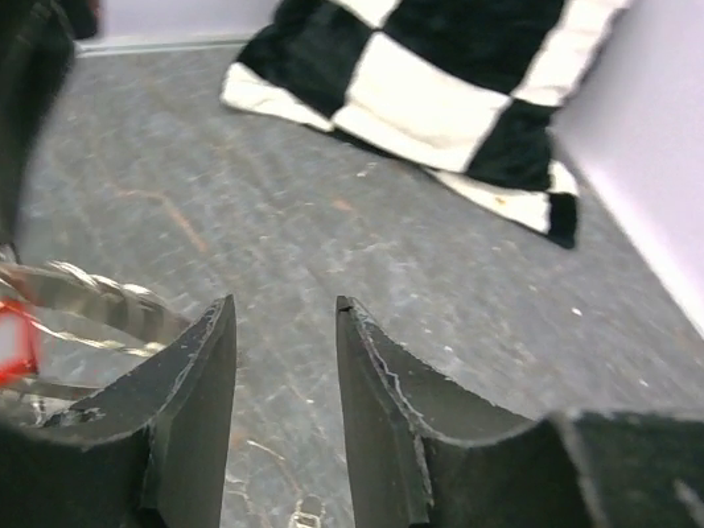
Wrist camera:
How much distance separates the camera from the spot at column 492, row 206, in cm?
70.5 cm.
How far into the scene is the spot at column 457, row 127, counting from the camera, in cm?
64.4 cm.
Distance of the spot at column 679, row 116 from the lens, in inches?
28.0 in.
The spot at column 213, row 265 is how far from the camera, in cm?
54.6 cm.
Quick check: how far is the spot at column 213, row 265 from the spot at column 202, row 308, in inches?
1.9 in.
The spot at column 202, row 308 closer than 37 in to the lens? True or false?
True.
